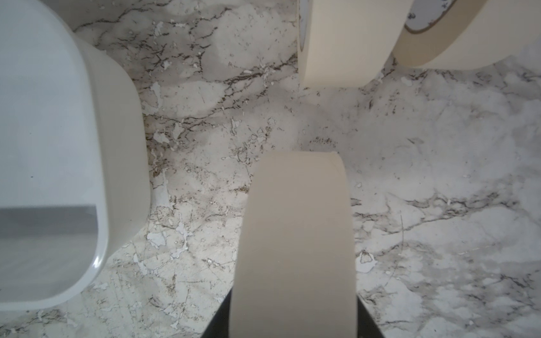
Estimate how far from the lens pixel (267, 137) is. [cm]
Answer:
I'd estimate 18.0 centimeters.
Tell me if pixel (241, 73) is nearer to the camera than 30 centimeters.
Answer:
Yep.
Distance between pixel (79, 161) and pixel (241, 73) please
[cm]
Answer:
That's roughly 14.8 centimeters.
